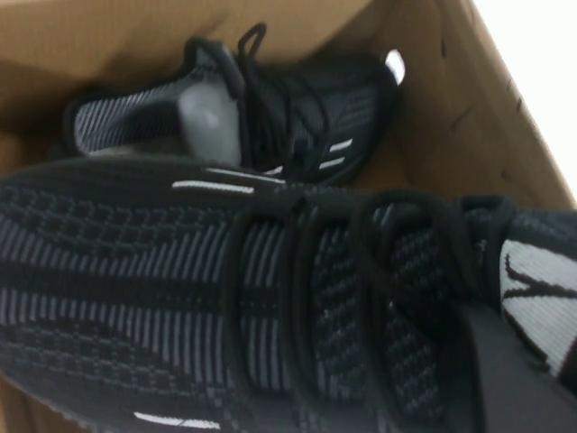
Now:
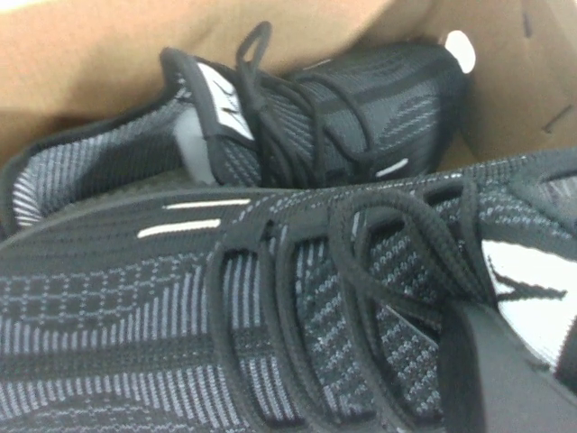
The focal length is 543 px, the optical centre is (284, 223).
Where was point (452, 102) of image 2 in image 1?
[387, 103]
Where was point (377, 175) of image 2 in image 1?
[330, 149]
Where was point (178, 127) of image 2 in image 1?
[183, 99]
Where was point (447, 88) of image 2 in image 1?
[384, 93]
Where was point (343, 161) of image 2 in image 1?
[307, 134]
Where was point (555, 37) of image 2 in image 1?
[461, 60]
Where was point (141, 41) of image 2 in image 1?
[165, 29]
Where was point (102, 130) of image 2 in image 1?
[132, 92]
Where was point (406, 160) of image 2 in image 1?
[350, 140]
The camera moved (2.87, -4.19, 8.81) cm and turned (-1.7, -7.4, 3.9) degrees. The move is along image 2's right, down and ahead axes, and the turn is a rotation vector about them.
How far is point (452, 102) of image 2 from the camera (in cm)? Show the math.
In image 1: (387, 103)
Lens distortion: small
Without the rotation = (387, 103) rotated by (1.7, 7.4, -3.9) degrees = (453, 72)
Parallax in y = 72 - 102 = -30 px
Pixels from centre = 72 - 223 = -151 px
Depth = (focal length * move down - pixels from centre * move ahead) / parallax = (543 * (-4.19) - (-151) * 8.81) / (-30) = (-2275.17 - (-1330.31)) / (-30) = -944.86 / (-30) = 31.5 cm
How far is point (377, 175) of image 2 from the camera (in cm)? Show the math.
In image 1: (330, 149)
Lens distortion: small
Without the rotation = (330, 149) rotated by (1.7, 7.4, -3.9) degrees = (396, 125)
Parallax in y = 125 - 175 = -50 px
Pixels from centre = 125 - 223 = -98 px
Depth = (focal length * move down - pixels from centre * move ahead) / parallax = (543 * (-4.19) - (-98) * 8.81) / (-50) = (-2275.17 - (-863.38)) / (-50) = -1411.79 / (-50) = 28.2 cm
